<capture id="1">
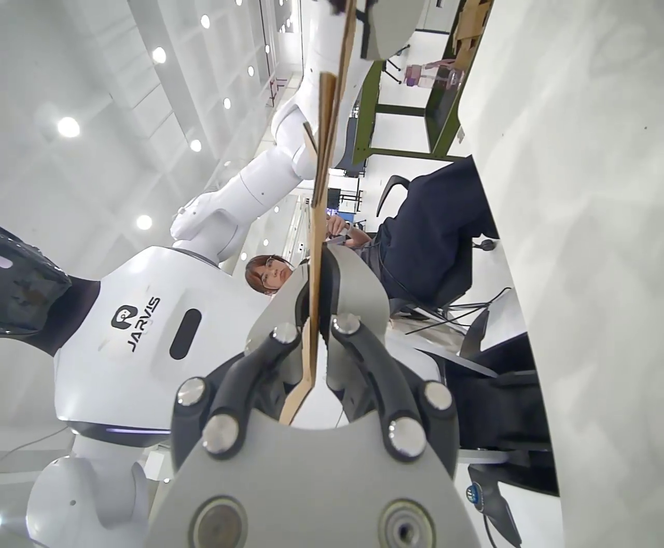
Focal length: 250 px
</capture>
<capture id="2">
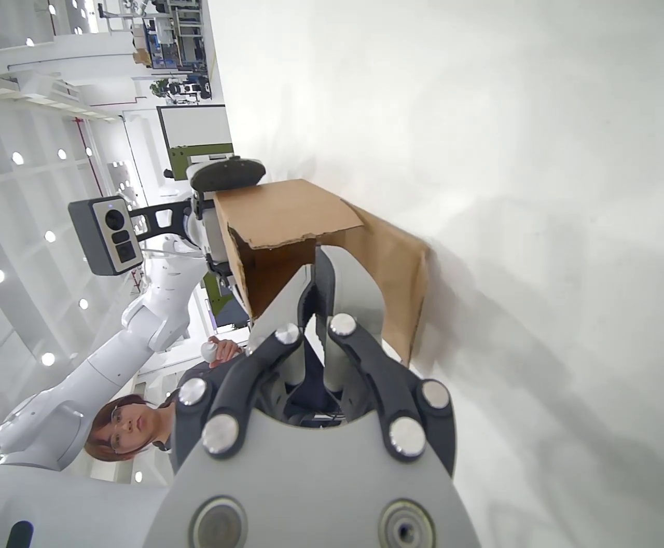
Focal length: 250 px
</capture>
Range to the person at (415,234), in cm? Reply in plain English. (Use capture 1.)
Looks like 67.2 centimeters.
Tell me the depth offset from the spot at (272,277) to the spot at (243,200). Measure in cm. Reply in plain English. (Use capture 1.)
-54.3 centimeters, approximately.
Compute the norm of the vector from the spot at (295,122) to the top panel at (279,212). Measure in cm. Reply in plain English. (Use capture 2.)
Around 10.6 centimeters, point to point.
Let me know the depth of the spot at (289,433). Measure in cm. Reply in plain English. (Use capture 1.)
I'd say 5.9 centimeters.
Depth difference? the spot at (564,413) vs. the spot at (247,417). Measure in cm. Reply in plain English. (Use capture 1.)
The spot at (564,413) sits 12.1 centimeters further back.
